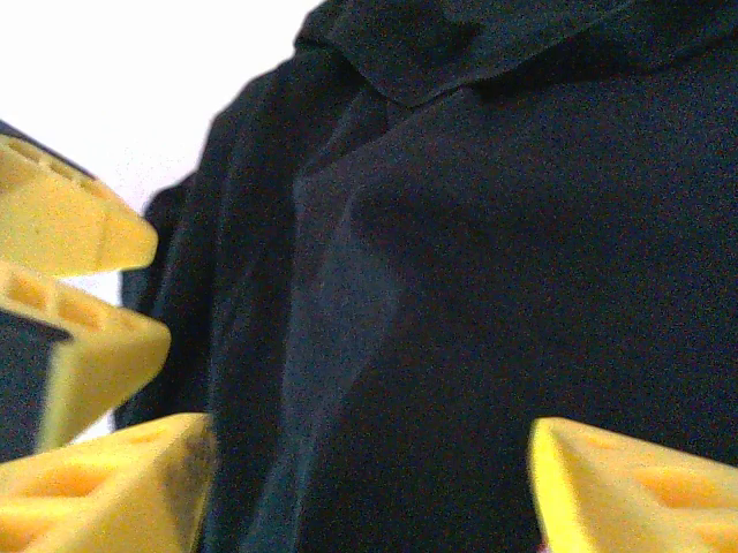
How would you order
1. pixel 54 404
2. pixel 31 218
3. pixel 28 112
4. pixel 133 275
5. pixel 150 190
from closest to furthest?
pixel 54 404 → pixel 31 218 → pixel 133 275 → pixel 150 190 → pixel 28 112

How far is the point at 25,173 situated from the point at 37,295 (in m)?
0.072

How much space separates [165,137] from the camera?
277 millimetres

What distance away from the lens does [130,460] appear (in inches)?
2.80

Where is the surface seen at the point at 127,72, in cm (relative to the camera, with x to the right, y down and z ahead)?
(-16.0, -13.7, 30.1)

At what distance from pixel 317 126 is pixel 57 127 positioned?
224 mm

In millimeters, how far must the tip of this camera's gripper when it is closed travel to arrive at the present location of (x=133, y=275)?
156

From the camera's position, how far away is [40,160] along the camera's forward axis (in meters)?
0.162

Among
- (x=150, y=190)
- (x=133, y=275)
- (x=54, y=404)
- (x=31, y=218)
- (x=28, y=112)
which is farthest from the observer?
(x=28, y=112)

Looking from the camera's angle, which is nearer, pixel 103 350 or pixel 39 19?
pixel 103 350

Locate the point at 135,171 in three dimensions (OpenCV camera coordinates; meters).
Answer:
(-0.142, -0.065, 0.276)

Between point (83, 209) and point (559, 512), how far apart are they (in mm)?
175

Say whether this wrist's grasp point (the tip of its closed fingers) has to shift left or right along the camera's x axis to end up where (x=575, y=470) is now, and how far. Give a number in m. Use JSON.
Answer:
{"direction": "right", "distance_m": 0.034}

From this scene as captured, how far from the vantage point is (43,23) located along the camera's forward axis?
338mm

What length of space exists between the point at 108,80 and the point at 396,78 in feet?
0.759

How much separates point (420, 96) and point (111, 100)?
0.232m

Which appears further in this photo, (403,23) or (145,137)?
(145,137)

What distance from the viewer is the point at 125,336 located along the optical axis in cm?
11.6

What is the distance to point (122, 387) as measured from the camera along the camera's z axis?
4.68 inches

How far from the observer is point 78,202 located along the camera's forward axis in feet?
0.533

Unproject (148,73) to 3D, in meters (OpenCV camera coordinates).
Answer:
(-0.144, -0.134, 0.295)

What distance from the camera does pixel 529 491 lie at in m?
0.113

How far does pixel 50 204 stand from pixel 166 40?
0.634ft

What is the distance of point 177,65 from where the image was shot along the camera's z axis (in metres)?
0.290

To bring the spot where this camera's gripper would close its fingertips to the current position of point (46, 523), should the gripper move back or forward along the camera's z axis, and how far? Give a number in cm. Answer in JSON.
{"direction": "back", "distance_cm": 3.5}

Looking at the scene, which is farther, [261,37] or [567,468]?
[261,37]

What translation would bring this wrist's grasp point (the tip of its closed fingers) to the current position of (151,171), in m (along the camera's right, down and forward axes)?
(-0.131, -0.097, 0.178)
